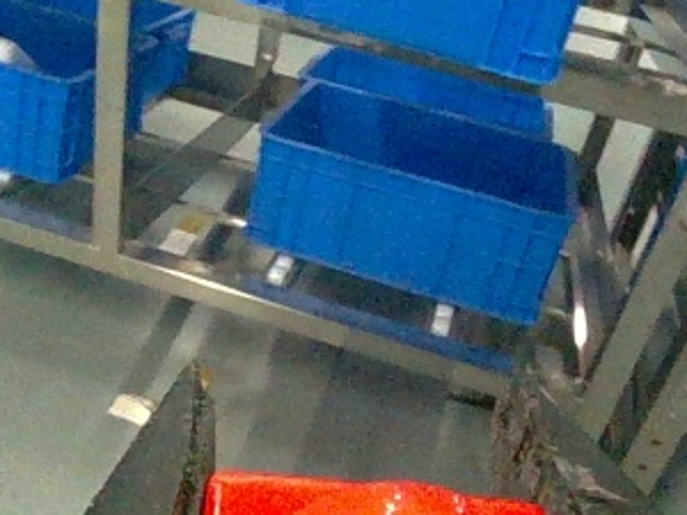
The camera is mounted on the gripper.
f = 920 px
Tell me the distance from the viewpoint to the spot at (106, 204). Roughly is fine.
~1.2m.

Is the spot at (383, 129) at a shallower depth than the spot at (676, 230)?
No.

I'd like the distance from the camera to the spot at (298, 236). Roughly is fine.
~1.3m.

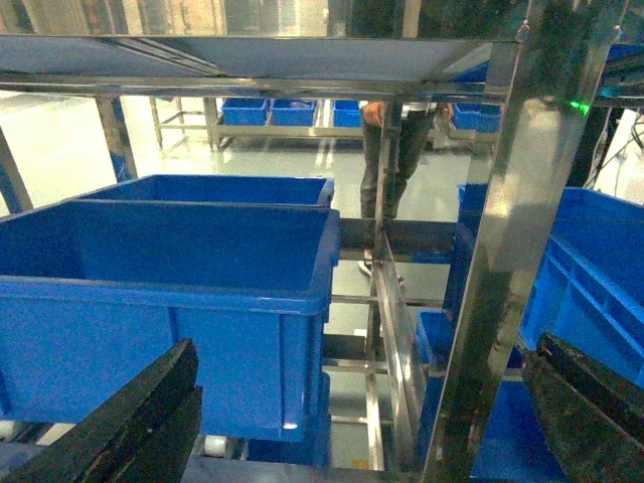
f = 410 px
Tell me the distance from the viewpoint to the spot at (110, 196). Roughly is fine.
~0.8m.

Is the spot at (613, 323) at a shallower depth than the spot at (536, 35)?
No.

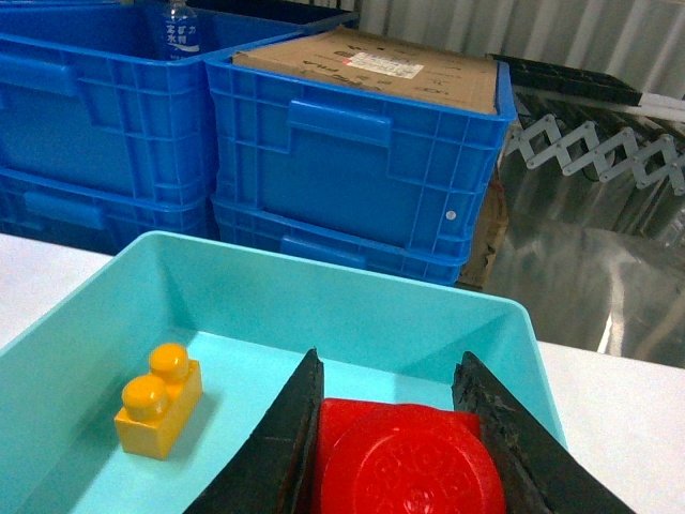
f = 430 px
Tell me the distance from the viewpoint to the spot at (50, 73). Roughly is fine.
~0.4m.

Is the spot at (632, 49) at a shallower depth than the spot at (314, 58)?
No.

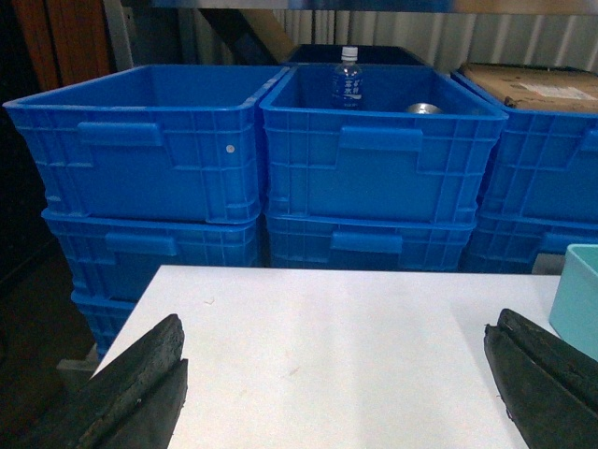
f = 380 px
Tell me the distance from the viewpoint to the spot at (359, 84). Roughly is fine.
~0.8m.

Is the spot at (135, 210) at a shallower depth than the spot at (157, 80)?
Yes.

